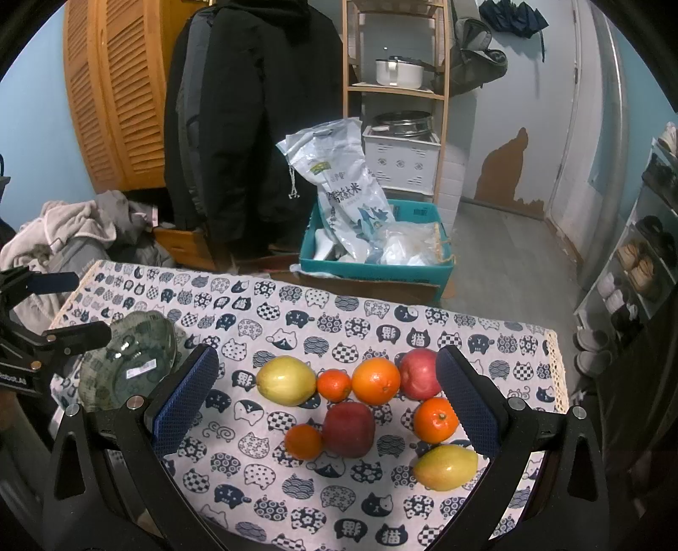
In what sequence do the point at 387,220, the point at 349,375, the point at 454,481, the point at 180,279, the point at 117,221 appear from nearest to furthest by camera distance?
1. the point at 454,481
2. the point at 349,375
3. the point at 180,279
4. the point at 387,220
5. the point at 117,221

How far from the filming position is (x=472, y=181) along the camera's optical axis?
54.22 inches

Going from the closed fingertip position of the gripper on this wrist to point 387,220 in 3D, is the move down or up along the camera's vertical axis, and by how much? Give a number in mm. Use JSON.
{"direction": "up", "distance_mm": 177}

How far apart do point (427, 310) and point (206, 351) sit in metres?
0.389

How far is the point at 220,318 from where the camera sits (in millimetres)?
430

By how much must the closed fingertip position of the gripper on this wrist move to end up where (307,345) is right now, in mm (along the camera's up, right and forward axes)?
(-76, -34, 277)

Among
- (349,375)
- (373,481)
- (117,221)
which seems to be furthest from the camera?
(117,221)

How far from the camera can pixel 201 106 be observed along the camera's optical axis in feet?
1.596

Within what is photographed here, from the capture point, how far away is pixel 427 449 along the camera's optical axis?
0.279 meters

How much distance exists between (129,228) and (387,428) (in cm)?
105.5

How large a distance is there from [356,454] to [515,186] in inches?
68.11

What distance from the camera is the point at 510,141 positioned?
1112 millimetres

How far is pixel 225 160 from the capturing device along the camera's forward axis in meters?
0.552

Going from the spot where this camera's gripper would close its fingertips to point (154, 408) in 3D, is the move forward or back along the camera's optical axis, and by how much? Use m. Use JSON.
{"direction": "back", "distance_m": 0.067}

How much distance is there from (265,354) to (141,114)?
2.881 ft

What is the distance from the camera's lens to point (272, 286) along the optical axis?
1.542 ft

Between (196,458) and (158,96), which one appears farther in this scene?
(158,96)

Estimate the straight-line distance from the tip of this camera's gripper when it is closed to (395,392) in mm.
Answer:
238

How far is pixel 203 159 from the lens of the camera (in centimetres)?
55.1

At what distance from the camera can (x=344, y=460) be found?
10.99 inches

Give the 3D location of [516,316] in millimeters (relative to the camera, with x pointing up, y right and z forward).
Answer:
(-168, 754, 838)

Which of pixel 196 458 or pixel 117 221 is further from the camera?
pixel 117 221

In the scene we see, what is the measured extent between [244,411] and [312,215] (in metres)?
0.510

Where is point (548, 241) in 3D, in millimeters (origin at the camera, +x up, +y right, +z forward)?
(202, 1357, 1171)

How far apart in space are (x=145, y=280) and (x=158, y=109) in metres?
0.539

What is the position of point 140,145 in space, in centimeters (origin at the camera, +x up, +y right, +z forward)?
(46.7, -68.1, 68.1)

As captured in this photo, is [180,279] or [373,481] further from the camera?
[180,279]
